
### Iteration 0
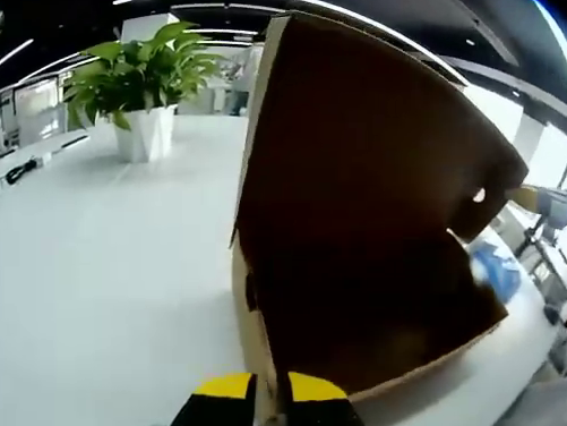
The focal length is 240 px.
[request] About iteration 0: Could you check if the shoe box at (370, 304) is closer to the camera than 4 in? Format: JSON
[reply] {"result": false}
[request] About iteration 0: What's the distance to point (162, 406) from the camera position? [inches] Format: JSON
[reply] {"result_in": 5}

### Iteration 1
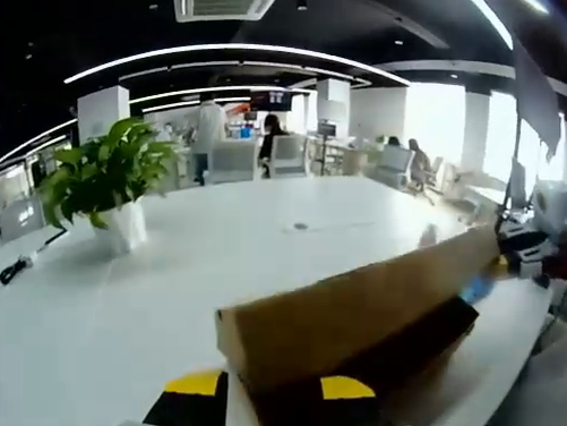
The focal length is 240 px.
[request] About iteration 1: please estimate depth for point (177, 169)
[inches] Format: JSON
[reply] {"result_in": 124}

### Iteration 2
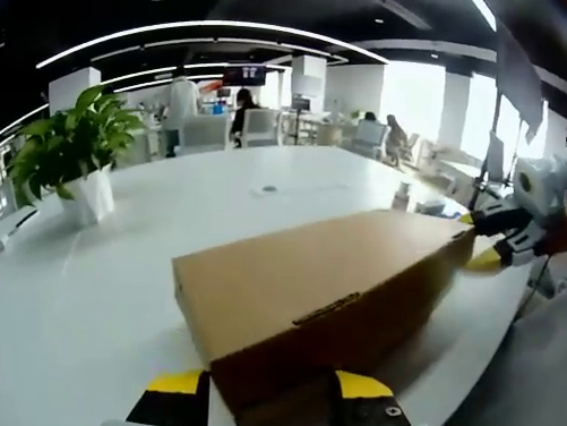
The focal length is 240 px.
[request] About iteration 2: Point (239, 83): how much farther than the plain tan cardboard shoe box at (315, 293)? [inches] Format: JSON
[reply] {"result_in": 111}
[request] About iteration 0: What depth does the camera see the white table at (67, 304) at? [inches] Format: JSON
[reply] {"result_in": 7}
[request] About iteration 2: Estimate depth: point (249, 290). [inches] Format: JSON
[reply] {"result_in": 5}
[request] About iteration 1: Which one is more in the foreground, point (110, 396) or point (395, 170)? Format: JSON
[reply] {"result": "point (110, 396)"}
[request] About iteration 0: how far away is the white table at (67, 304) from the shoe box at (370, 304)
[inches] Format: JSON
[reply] {"result_in": 14}
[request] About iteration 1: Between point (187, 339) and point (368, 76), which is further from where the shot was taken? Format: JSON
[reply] {"result": "point (368, 76)"}
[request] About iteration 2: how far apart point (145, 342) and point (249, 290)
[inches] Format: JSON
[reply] {"result_in": 8}
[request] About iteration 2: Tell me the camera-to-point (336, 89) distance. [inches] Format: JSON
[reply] {"result_in": 223}
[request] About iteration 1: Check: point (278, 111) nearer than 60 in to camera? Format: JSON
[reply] {"result": false}
